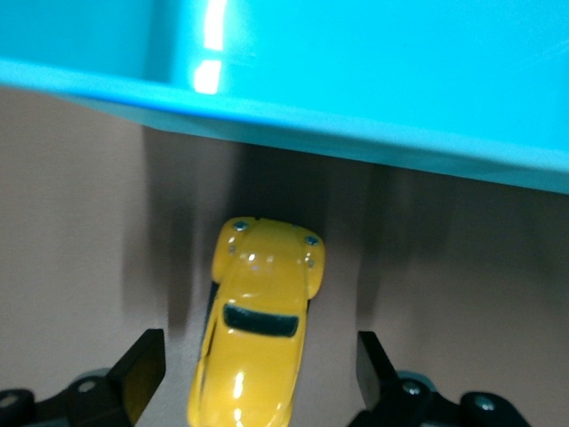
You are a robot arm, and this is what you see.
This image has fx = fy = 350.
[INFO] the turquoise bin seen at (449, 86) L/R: Right.
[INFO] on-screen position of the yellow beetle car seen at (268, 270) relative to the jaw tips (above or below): Above.
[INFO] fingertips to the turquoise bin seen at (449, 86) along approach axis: 1.4 cm.
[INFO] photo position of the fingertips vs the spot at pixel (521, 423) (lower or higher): Higher.
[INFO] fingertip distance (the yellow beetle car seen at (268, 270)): 4.7 cm.
